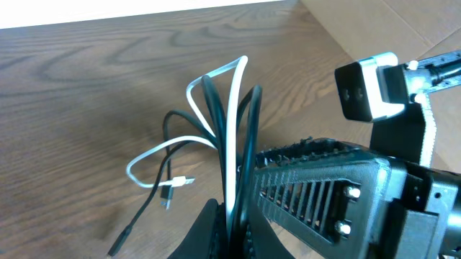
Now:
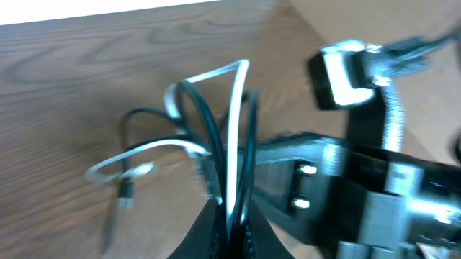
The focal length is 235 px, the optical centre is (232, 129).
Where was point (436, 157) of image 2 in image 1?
[454, 168]
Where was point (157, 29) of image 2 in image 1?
[178, 31]
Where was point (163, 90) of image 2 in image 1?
[184, 89]
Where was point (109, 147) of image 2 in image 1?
[132, 145]
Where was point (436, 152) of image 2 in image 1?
[454, 165]
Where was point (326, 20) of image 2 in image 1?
[343, 26]
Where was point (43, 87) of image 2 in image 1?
[71, 85]
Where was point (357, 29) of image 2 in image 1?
[375, 36]
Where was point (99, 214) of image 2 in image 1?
[121, 210]
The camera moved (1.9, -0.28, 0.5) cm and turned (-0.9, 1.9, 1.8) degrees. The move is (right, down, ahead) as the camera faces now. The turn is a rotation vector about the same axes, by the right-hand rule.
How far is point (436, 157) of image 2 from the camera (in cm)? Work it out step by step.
Same point in image 1: (454, 168)
Lens distortion: small
Without the rotation = (454, 168) rotated by (0.9, -1.9, -1.8) degrees = (440, 156)
Disparity in x = 440 - 436 = 4 px, too small to triangulate
Estimated depth ~ 69.2 cm
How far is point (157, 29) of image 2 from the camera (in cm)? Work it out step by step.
Same point in image 1: (178, 31)
Lens distortion: small
Without the rotation = (178, 31) rotated by (0.9, -1.9, -1.8) degrees = (166, 28)
Disparity in x = 166 - 157 = 9 px, too small to triangulate
Estimated depth ~ 50.8 cm
